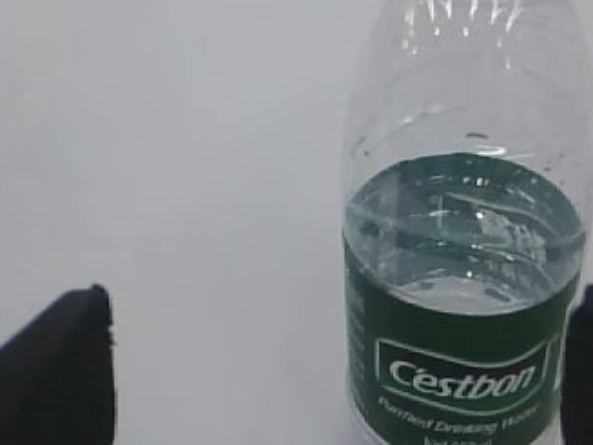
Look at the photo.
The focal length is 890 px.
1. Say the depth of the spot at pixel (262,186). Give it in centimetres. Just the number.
36.8
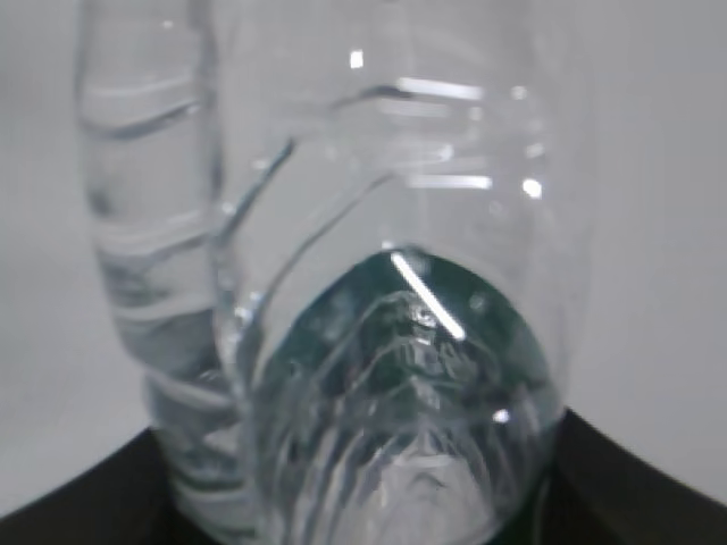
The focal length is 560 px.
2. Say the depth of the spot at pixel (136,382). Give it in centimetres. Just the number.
30.3
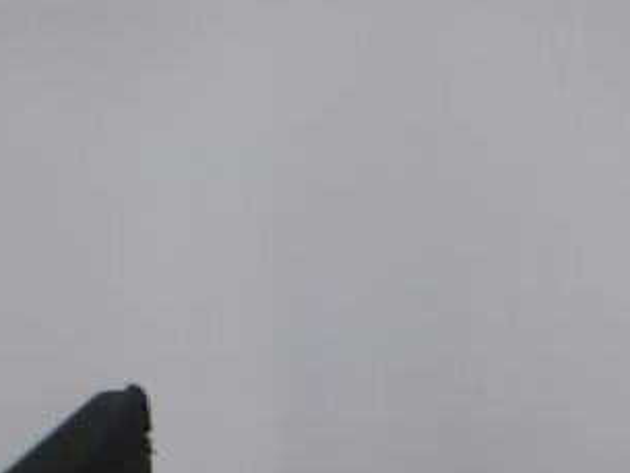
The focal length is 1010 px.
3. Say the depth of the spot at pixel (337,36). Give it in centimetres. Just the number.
45.3
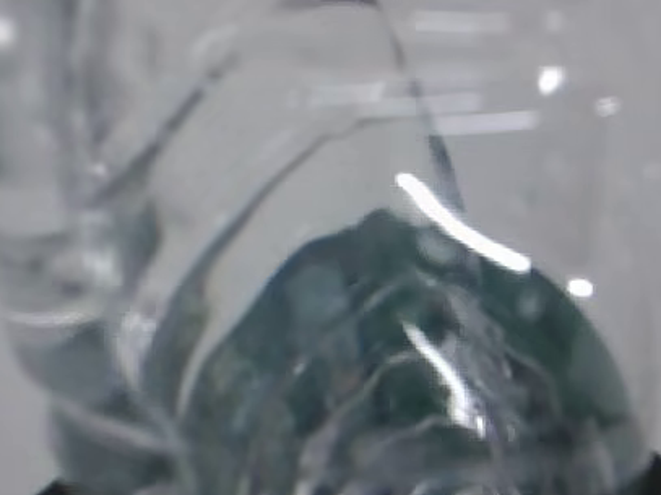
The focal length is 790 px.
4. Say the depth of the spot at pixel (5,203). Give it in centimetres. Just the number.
28.1
